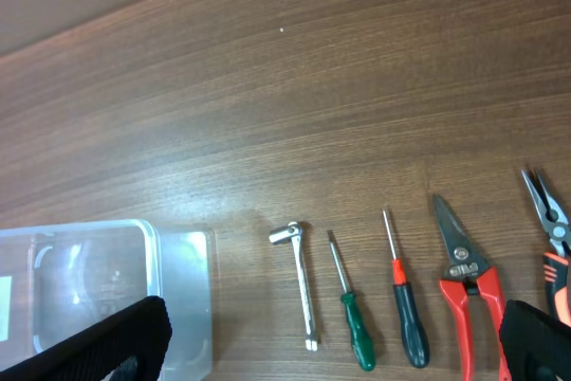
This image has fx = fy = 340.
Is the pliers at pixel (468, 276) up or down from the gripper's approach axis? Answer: down
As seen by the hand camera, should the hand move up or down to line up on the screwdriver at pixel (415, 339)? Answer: down
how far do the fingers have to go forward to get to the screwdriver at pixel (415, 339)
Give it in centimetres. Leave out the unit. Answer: 15.3
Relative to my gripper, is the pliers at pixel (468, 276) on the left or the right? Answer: right
